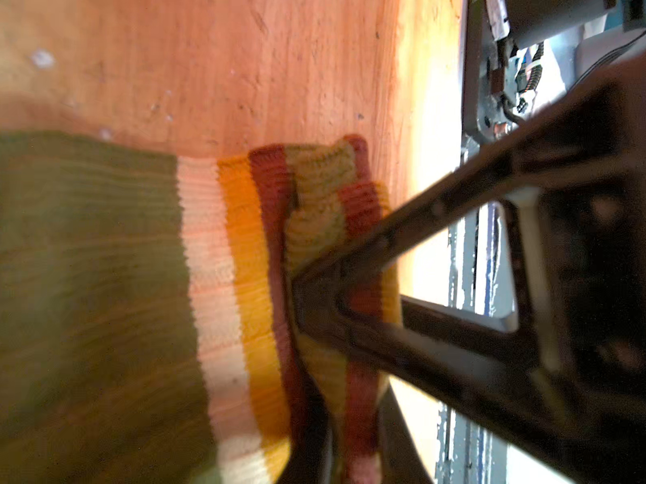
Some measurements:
What is the depth separation between point (147, 154) and point (375, 61), the farther of the two in centimetres? Round it. 5 cm
What is the depth separation between point (356, 392) and point (402, 174), the farther of the two in centimetres? Round it. 5 cm
What is the depth separation between point (354, 409) and point (470, 284), the farther of the two in centimetres? Round it. 10 cm
What is the depth separation between the olive green sock located at (82, 293) and point (433, 159), the farther of the two in centimetres? Round it. 8 cm
how far the olive green sock located at (82, 293) from point (470, 284)
Report lengths in centimetres. Round it. 19 cm
